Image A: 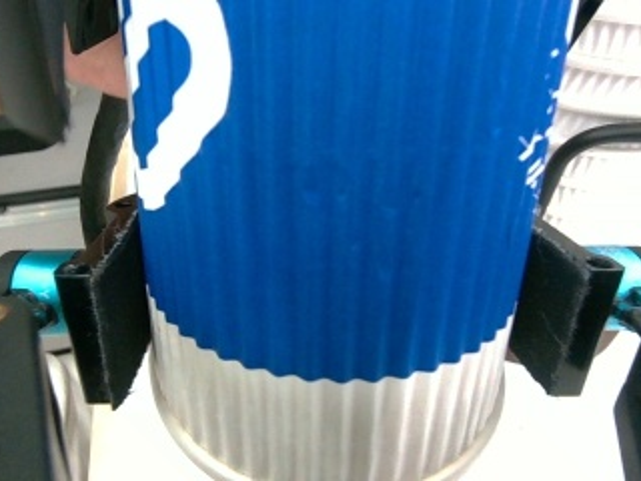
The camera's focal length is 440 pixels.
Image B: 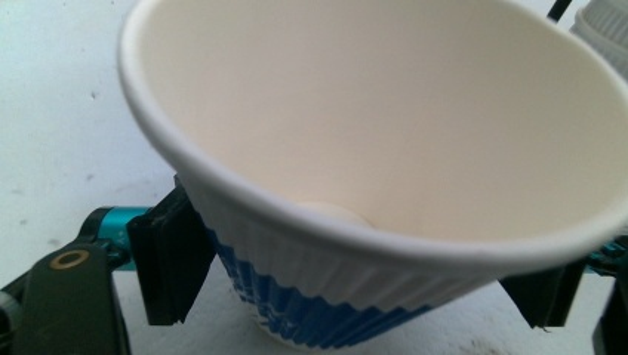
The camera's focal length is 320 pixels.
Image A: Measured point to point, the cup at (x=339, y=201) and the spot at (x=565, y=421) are 206 millimeters apart.
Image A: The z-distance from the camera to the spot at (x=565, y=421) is 209 millimeters.
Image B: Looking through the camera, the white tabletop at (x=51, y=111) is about 166 millimeters away.
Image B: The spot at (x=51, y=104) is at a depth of 169 millimeters.
